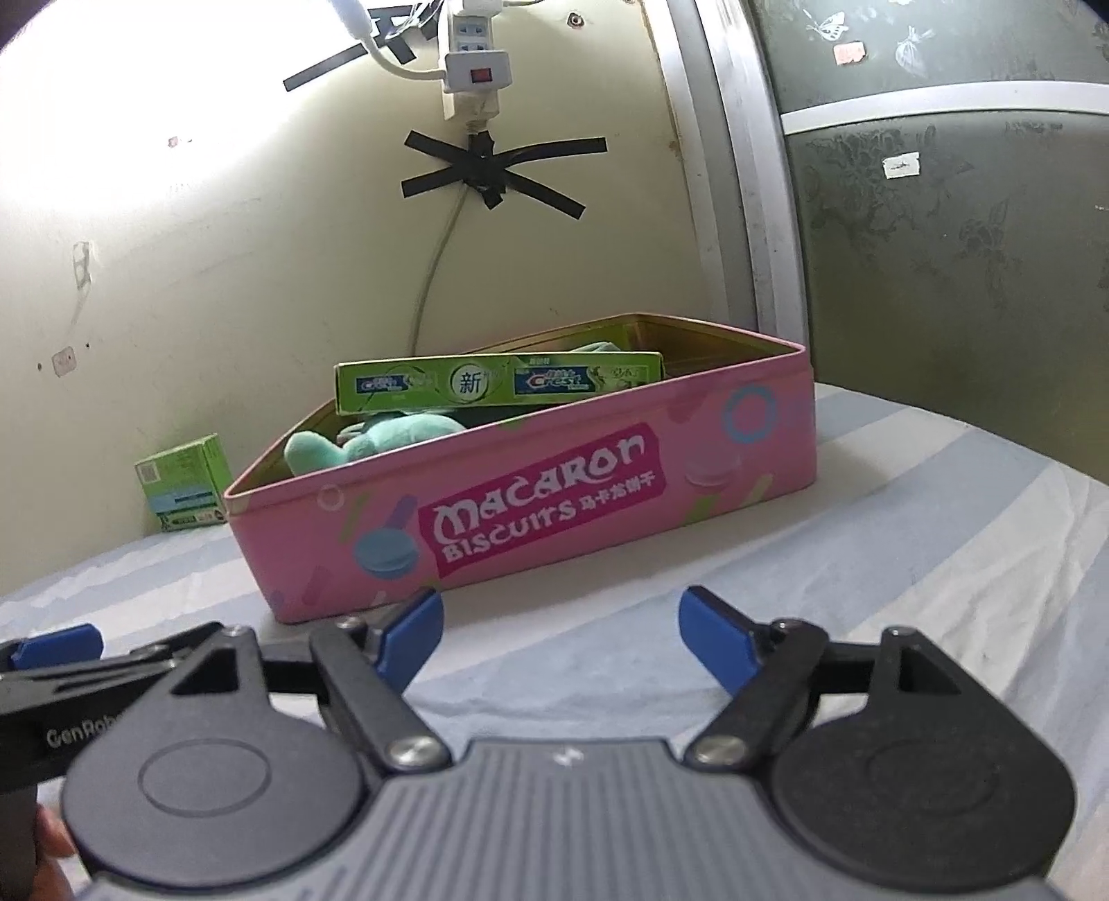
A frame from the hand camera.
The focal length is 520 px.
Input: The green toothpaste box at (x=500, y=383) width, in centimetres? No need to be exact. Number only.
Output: 3
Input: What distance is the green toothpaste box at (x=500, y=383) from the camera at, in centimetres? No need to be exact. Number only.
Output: 29
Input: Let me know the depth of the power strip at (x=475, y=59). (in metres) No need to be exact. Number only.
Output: 0.35
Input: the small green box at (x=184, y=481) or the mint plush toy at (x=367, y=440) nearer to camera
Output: mint plush toy
